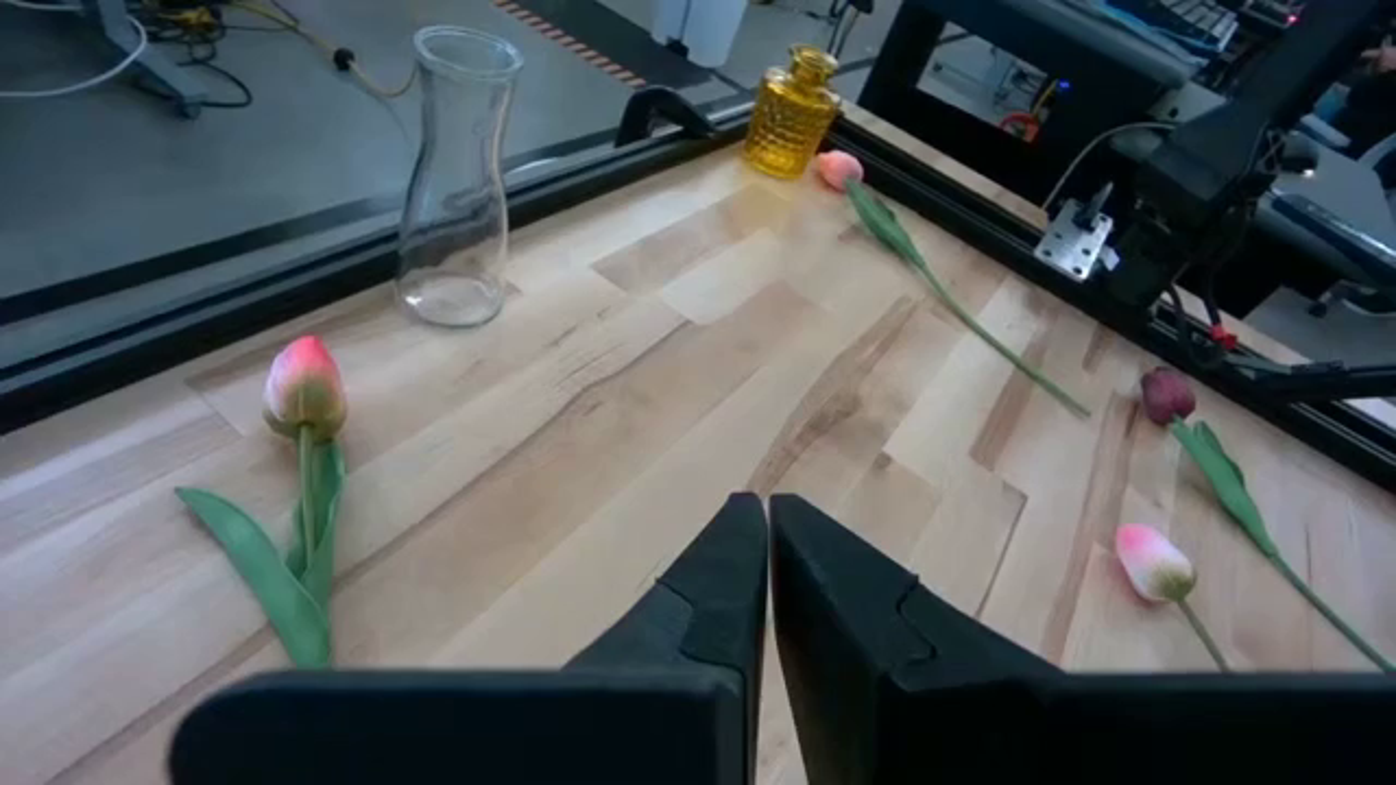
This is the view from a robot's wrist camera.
Query: What would you say the width of the yellow vase near x=797, y=101 is?
Result: I'd put it at 66 millimeters.
Query: Please estimate the real-world length of the yellow vase near x=797, y=101, taking its longest visible dimension.
Result: I make the yellow vase near x=797, y=101 about 110 millimeters.
Query: what is distance of the yellow vase near x=797, y=101 to the camera
Result: It's about 592 millimeters away.
Query: How far is the pink tulip near x=302, y=400 from me, looking through this camera?
Result: Roughly 294 millimeters.
